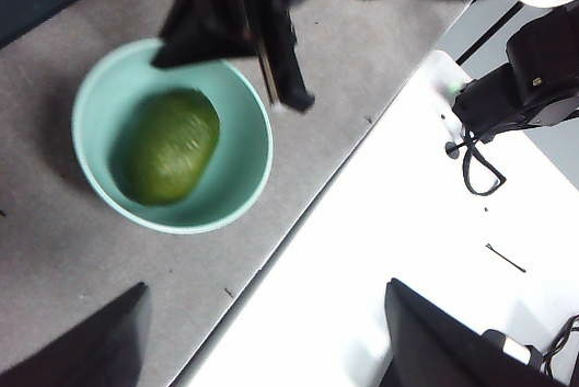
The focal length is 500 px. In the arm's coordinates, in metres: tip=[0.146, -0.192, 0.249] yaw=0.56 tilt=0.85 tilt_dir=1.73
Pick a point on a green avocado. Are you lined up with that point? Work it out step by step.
Green avocado: pixel (177, 129)
Going straight down, the gripper lands at: (125, 352)
Gap right in the picture ≈ 0.009 m
Gap up in the picture ≈ 0.133 m
Picture right, in the arm's axes = (cos(yaw), sin(yaw)) = (cos(0.56), sin(0.56)) = (0.847, 0.531)
Picture up, in the arm's axes = (-sin(yaw), cos(yaw)) = (-0.531, 0.847)
Move = gap right × picture right + gap up × picture up = 0.009 × (0.847, 0.531) + 0.133 × (-0.531, 0.847) = (-0.063, 0.117) m
Goal = tip + move = (0.146, -0.192) + (-0.063, 0.117) = (0.083, -0.075) m
Length of the move = √((-0.063)² + 0.117²) = 0.133 m
Lined up (within 0.02 m)? 0.133 ≥ 0.02, so no
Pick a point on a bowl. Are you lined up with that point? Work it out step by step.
Bowl: pixel (122, 81)
Going straight down, the gripper lands at: (125, 352)
Gap right in the picture ≈ -0.029 m
Gap up in the picture ≈ 0.160 m
Picture right, in the arm's axes = (cos(yaw), sin(yaw)) = (cos(0.56), sin(0.56)) = (0.847, 0.531)
Picture up, in the arm's axes = (-sin(yaw), cos(yaw)) = (-0.531, 0.847)
Move = gap right × picture right + gap up × picture up = -0.029 × (0.847, 0.531) + 0.160 × (-0.531, 0.847) = (-0.110, 0.120) m
Goal = tip + move = (0.146, -0.192) + (-0.110, 0.120) = (0.036, -0.072) m
Length of the move = √((-0.110)² + 0.120²) = 0.163 m
Lined up (within 0.02 m)? 0.163 ≥ 0.02, so no
